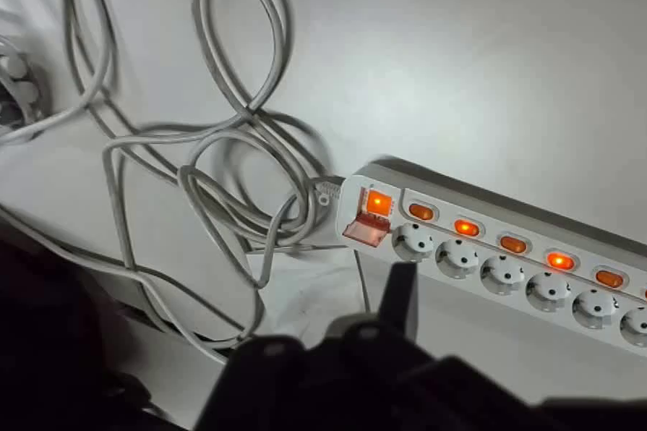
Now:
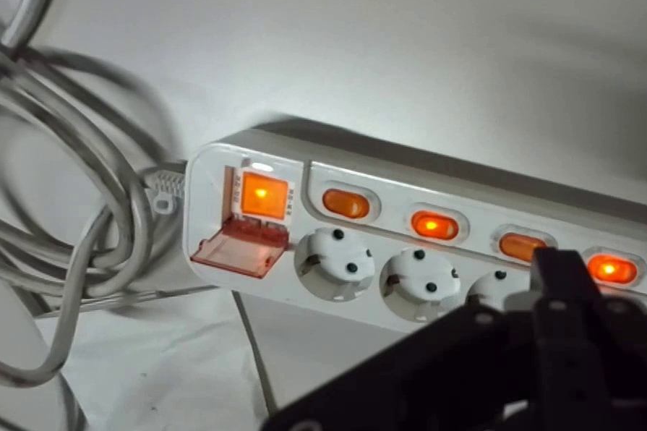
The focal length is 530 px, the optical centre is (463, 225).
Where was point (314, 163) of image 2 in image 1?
[406, 189]
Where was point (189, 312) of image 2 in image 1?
[329, 259]
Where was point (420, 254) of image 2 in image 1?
[459, 242]
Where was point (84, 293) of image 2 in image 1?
[276, 243]
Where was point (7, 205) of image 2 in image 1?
[237, 188]
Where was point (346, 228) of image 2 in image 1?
[420, 224]
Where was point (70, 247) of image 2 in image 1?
[269, 216]
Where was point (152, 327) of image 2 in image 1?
[308, 265]
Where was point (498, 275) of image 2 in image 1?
[501, 257]
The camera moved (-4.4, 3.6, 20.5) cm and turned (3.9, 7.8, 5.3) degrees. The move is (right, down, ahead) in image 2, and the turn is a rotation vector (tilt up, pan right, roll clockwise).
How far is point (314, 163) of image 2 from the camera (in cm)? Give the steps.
Match in image 1: (406, 189)
Lens distortion: small
With the camera's turn undone = (406, 189) rotated by (-3.9, -7.8, -5.3) degrees = (330, 234)
Disparity in y = 234 - 163 = 71 px
Pixels from centre = 234 - 225 = 9 px
Depth = (focal length * move down - pixels from centre * move ahead) / disparity = (530 * 3.6 - 9 * 20.5) / 71 = (1908 - 184.5) / 71 = 1723.5 / 71 = 24.3 cm
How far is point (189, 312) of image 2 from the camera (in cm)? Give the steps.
Match in image 1: (329, 259)
Lens distortion: small
With the camera's turn undone = (329, 259) rotated by (-3.9, -7.8, -5.3) degrees = (253, 314)
Disparity in x = 253 - 189 = 64 px
Pixels from centre = 253 - 463 = -210 px
Depth = (focal length * move right - pixels from centre * move ahead) / disparity = (530 * (-4.4) - (-210) * 20.5) / 64 = (-2332 - (-4305)) / 64 = 1973 / 64 = 30.8 cm
